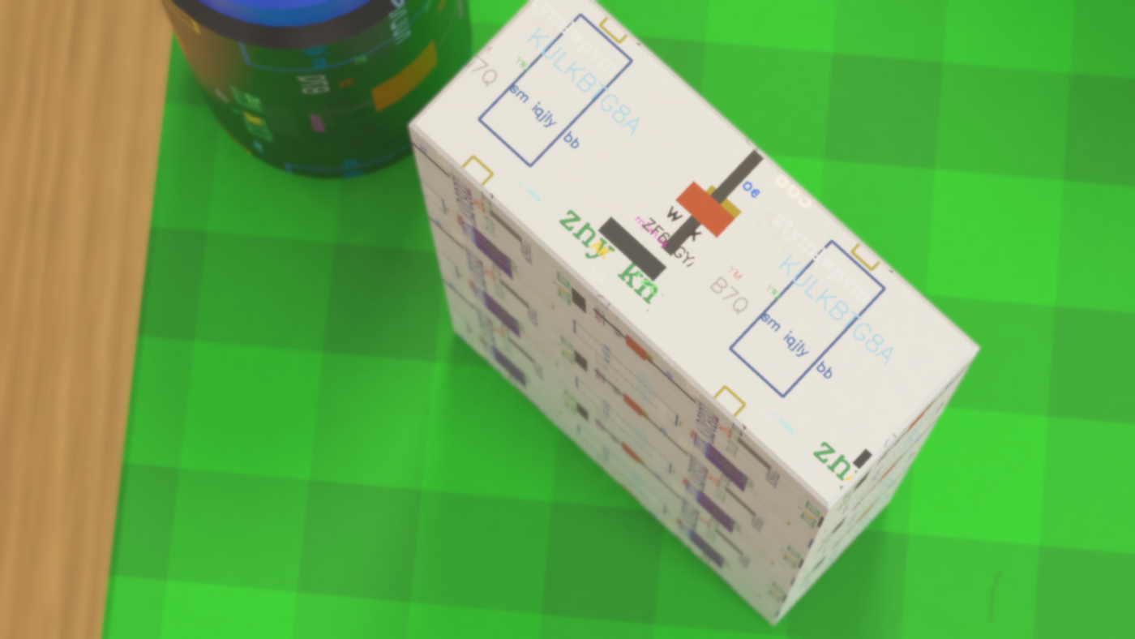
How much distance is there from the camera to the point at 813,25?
2.421ft

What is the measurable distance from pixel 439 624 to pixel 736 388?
7.37 inches

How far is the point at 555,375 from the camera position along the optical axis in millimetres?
658

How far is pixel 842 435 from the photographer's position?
54.1 cm

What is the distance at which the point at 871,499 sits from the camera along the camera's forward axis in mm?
636

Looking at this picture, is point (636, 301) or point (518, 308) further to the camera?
point (518, 308)

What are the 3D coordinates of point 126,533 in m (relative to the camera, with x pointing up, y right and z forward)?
(-0.045, -0.093, 0.718)

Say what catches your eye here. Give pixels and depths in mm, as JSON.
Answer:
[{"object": "box", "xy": [677, 299], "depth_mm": 545}]

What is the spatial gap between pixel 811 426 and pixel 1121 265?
0.20 m

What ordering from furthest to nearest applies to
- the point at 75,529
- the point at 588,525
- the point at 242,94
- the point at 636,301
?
1. the point at 75,529
2. the point at 588,525
3. the point at 242,94
4. the point at 636,301

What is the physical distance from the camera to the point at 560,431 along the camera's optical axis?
0.72 m

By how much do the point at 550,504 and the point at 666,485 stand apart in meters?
0.06

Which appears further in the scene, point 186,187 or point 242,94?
point 186,187

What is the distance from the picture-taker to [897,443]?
561 millimetres

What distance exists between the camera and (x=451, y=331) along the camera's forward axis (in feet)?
2.38

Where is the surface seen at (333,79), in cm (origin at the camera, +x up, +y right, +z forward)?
(4.6, -4.5, 64.9)

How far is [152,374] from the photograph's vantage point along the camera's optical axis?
72.4 centimetres

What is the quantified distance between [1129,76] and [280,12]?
21.3 cm
